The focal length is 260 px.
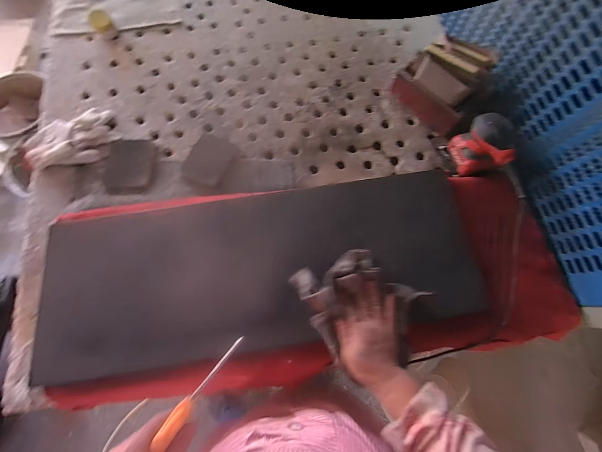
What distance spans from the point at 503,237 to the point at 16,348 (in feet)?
3.242

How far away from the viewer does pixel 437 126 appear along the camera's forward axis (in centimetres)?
66.5

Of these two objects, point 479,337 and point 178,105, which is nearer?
point 479,337

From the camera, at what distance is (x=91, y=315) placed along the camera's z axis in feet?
1.738

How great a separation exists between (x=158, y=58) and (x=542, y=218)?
103.1 cm

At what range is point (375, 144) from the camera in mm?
673

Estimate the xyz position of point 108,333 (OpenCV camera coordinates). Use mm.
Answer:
(-402, 225, 549)

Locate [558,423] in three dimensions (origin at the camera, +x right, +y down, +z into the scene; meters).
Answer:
(1.096, 0.841, 1.118)

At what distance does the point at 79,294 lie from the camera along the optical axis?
1.703ft

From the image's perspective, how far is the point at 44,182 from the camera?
0.619 m

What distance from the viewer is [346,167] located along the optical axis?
0.656 meters

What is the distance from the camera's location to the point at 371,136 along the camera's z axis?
676 millimetres

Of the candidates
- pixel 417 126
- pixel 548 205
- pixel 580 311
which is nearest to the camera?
pixel 580 311

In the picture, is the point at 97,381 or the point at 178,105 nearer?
the point at 97,381

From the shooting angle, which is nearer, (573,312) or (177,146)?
(573,312)

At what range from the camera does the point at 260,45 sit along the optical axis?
0.743 metres

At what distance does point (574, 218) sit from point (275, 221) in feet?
2.152

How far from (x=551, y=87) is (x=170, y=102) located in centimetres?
84.2

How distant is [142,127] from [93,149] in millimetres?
121

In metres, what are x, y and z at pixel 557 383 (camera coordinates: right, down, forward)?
(1.087, 0.665, 1.114)

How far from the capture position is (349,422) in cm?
44.3

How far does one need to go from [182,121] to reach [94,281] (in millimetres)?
423

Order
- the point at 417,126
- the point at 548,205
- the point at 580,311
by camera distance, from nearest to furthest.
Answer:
1. the point at 580,311
2. the point at 548,205
3. the point at 417,126
